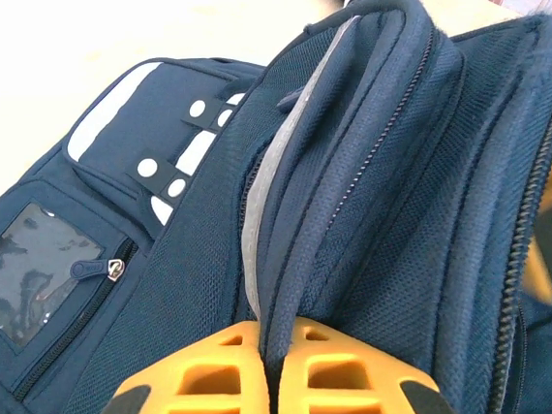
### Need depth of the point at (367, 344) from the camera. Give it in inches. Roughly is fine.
About 3 inches from the camera.

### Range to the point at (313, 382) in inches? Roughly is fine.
Roughly 3 inches.

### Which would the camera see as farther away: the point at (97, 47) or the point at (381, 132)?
The point at (97, 47) is the farther one.

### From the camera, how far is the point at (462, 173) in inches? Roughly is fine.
Depth: 3 inches.

